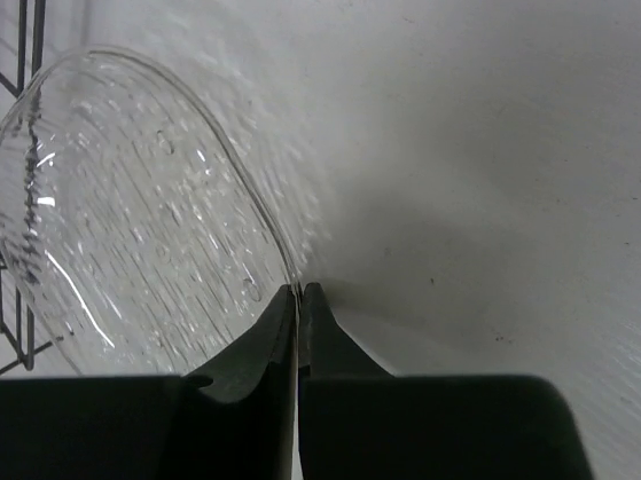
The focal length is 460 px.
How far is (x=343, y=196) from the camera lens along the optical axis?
13.5 cm

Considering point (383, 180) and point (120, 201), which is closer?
point (383, 180)

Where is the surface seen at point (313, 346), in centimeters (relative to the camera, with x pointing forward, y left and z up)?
(9.2, 0.1, -2.1)

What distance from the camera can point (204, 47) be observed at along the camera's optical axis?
0.157 metres

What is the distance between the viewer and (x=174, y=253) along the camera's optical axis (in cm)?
18.0

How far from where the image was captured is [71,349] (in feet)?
0.757

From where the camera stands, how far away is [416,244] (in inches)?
4.85

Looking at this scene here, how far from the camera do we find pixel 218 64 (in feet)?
0.507

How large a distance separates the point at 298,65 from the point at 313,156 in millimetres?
27

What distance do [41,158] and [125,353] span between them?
0.101 metres

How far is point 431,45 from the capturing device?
0.109m

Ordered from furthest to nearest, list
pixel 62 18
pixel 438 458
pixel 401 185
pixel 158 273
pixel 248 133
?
pixel 62 18 → pixel 158 273 → pixel 248 133 → pixel 401 185 → pixel 438 458

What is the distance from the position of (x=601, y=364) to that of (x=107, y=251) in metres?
0.190

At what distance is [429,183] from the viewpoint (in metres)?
0.117

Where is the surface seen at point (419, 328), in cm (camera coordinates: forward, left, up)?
(12.8, -2.8, -2.5)

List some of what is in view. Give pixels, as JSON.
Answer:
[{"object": "clear plate", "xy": [133, 209]}]

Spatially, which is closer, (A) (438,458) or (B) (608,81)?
(A) (438,458)

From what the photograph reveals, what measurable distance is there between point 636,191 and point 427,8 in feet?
0.205
